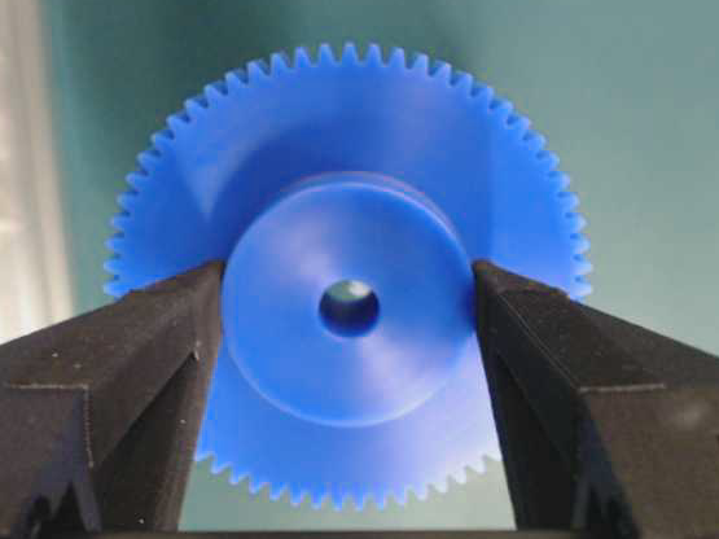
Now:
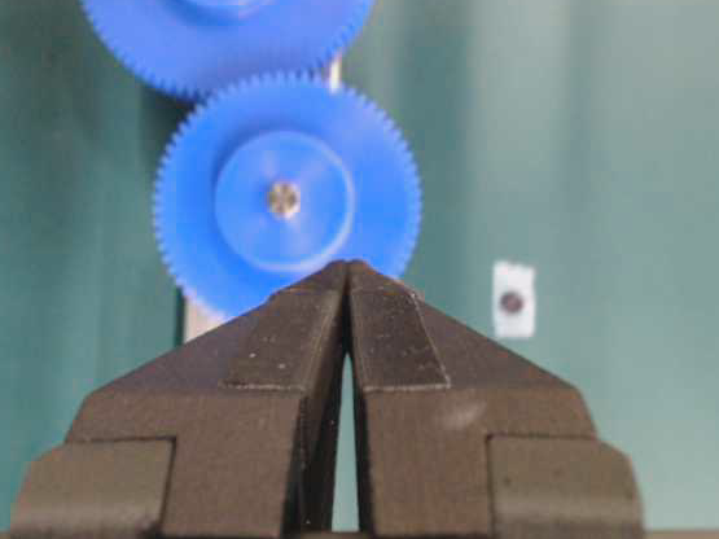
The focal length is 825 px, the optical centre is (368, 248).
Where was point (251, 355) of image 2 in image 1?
on the gripper
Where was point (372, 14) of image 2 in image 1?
out of view
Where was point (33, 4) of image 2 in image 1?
out of view
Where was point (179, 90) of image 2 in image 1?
out of view
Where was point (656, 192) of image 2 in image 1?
[596, 40]
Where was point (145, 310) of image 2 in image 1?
out of view
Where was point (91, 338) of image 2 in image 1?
out of view
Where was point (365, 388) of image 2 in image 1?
on the gripper
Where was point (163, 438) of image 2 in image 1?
on the gripper
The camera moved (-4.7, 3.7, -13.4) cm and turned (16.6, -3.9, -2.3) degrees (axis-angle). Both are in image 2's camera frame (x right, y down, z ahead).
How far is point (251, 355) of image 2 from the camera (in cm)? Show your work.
Match in image 1: it moves with the camera, so can't triangulate
Estimated depth: about 10.9 cm
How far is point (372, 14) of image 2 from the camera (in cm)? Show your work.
Match in image 1: out of view, so can't triangulate
Estimated depth: about 37.4 cm
